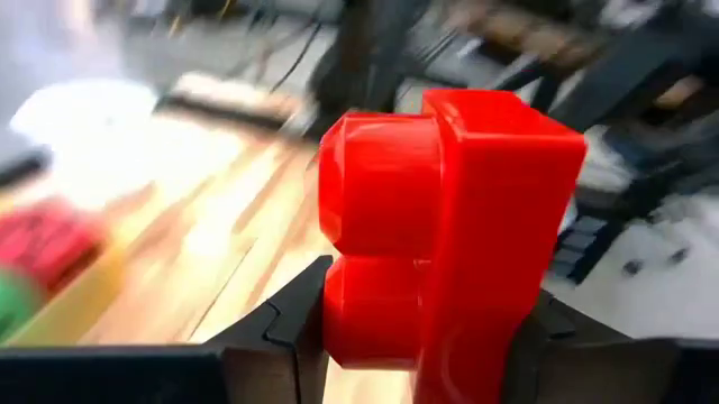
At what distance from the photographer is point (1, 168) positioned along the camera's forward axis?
51.9cm

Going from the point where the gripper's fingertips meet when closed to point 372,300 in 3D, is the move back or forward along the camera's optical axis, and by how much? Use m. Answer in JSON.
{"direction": "back", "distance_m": 0.032}

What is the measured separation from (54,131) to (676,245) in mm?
2973

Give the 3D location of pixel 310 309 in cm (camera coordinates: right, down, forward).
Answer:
(-1.0, 2.1, 7.2)

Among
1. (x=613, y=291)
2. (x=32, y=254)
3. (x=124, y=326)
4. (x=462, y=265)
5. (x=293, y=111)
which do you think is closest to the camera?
(x=462, y=265)

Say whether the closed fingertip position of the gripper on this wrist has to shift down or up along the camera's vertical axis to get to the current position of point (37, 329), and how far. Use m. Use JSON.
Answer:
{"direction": "down", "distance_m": 0.087}

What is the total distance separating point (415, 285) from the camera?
0.08 metres

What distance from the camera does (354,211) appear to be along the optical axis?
68 mm

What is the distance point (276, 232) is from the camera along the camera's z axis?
0.53 m

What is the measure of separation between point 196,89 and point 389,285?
0.94m

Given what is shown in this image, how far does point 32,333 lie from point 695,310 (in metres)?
2.50

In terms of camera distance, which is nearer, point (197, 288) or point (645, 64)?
point (645, 64)

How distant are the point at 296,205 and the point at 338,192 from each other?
1.732ft

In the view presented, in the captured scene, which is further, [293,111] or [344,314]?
[293,111]

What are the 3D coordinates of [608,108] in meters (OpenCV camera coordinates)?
(0.099, -0.039, 0.146)

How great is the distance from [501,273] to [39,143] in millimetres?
592

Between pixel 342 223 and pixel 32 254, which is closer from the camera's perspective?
pixel 342 223

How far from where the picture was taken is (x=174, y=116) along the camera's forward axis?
2.512 feet

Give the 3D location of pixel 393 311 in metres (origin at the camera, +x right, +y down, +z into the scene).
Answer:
(0.007, 0.022, 0.077)

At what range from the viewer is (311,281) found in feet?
0.28

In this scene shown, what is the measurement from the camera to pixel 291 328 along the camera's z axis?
0.06 m

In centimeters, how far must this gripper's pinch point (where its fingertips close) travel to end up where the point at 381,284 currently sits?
3.2

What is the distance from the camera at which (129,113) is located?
1.696 ft

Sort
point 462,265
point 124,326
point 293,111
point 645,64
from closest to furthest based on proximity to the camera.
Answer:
point 462,265
point 645,64
point 124,326
point 293,111

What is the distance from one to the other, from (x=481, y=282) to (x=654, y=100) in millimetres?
140

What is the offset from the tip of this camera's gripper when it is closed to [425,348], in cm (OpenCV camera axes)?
(0.3, 1.0, -3.5)

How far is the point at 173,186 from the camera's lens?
57.9cm
